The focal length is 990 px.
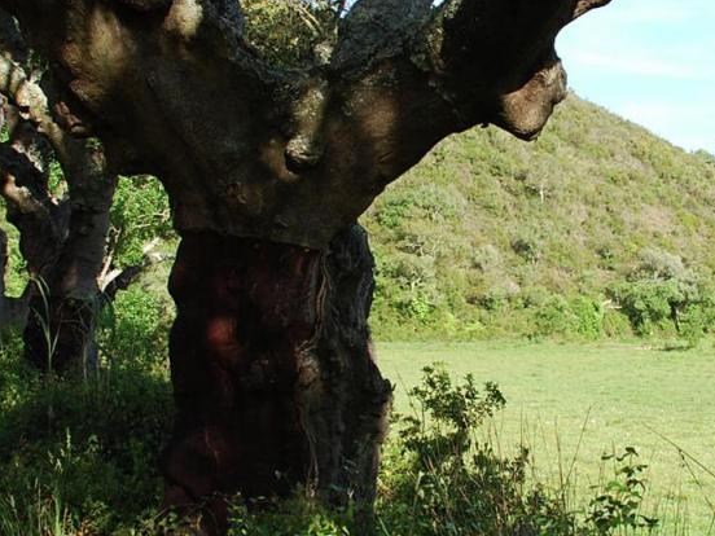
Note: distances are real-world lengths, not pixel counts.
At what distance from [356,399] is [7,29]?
27.7 feet

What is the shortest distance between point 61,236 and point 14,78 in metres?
3.11

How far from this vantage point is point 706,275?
2999 inches

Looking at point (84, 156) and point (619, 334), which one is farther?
point (619, 334)

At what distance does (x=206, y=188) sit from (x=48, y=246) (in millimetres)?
8493

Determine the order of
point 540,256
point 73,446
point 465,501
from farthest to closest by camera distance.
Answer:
point 540,256, point 73,446, point 465,501

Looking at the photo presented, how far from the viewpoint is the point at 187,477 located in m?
5.57

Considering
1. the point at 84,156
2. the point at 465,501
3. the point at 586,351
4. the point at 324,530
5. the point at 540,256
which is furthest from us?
the point at 540,256

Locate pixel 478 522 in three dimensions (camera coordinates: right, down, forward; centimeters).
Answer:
(65, 135, 522)

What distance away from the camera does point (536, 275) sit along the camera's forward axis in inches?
2870

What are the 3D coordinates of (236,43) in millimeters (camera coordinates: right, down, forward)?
(-598, -1133, 5113)

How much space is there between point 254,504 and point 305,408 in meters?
0.58

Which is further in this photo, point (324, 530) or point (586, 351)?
point (586, 351)

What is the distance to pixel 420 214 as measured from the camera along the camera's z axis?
7180 cm

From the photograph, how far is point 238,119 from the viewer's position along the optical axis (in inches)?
201

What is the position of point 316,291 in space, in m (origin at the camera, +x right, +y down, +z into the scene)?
(-0.21, 0.13, 5.51)

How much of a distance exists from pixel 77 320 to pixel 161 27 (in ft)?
21.5

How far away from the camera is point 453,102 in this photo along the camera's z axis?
4670mm

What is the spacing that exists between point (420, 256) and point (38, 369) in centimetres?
5693

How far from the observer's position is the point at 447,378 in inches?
283

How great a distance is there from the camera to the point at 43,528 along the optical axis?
5.93 metres

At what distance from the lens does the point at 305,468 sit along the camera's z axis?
5.61 m
